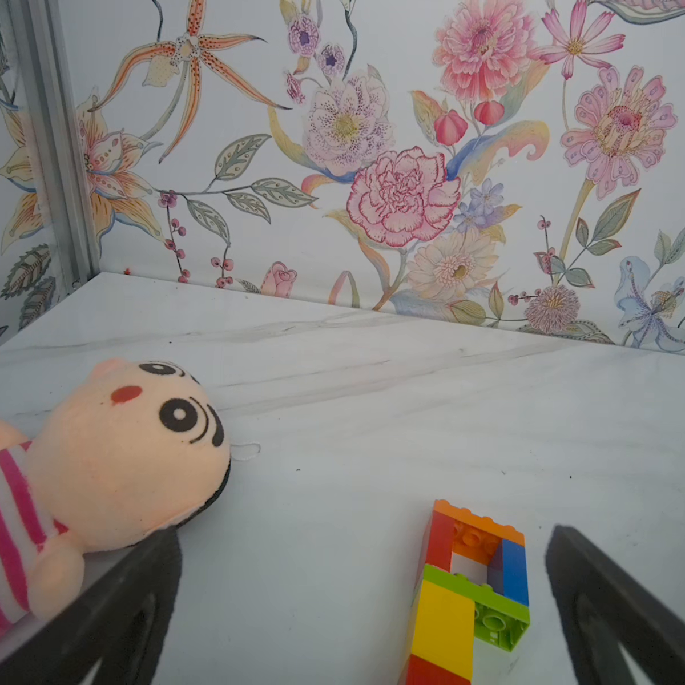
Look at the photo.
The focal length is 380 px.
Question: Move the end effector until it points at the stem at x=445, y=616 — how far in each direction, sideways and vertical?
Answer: Right: 4 centimetres and down: 14 centimetres.

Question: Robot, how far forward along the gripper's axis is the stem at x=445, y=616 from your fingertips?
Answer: ~6 centimetres.

